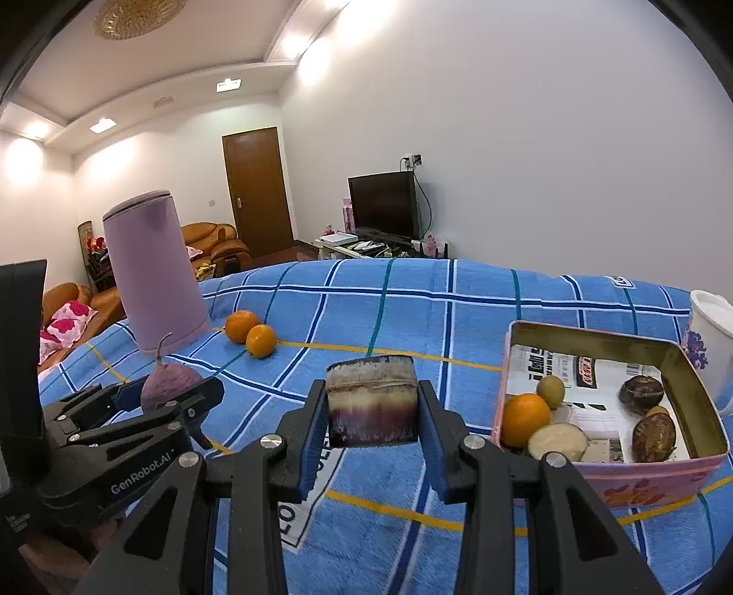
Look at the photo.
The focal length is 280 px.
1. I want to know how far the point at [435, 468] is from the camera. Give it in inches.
3.0 in.
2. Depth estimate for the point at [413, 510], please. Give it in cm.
13.7 cm.
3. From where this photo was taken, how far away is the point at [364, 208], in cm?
209.1 cm.
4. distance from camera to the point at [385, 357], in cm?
10.7 cm.
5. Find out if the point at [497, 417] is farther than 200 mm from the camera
Nope.
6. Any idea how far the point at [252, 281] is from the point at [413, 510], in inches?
15.2 in.
